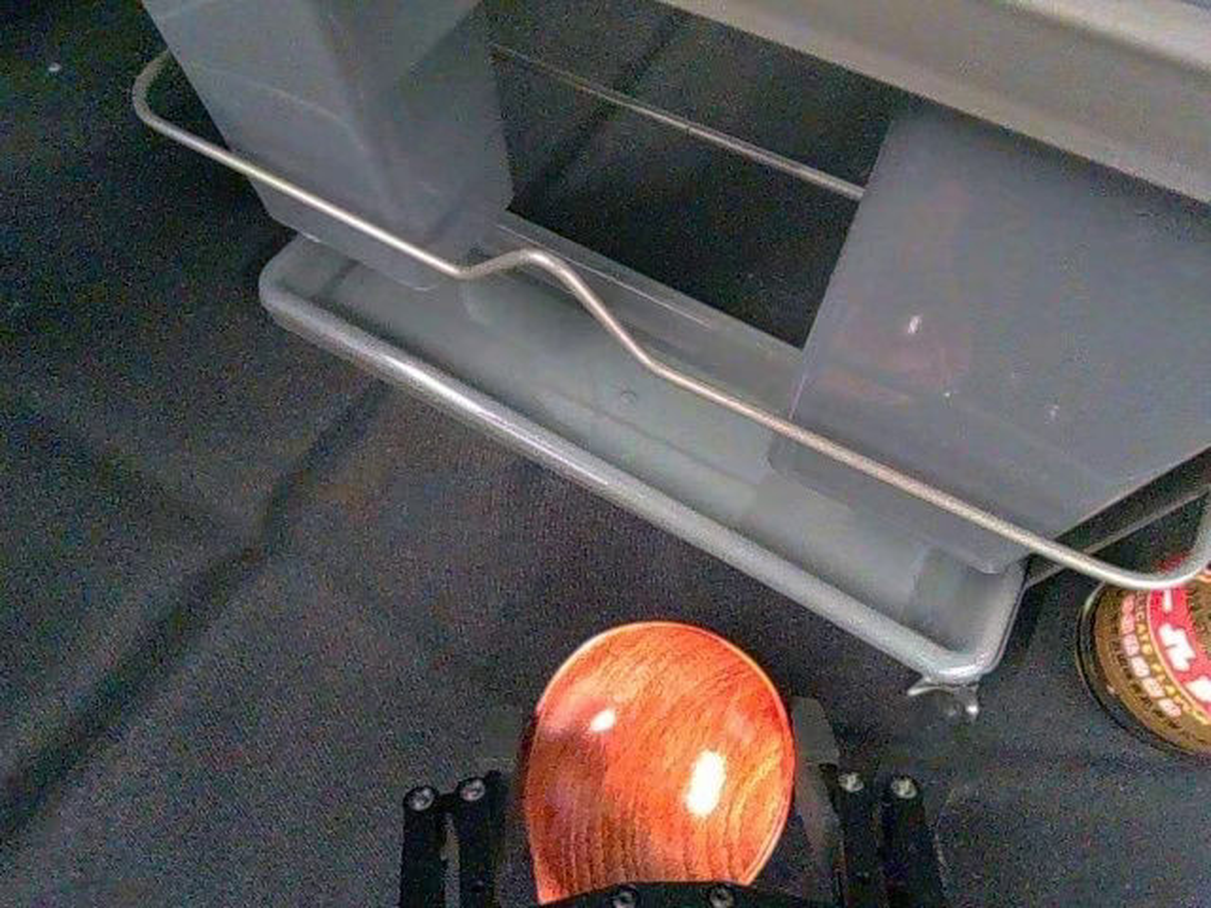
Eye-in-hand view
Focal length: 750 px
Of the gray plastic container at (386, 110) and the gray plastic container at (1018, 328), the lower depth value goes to the gray plastic container at (1018, 328).
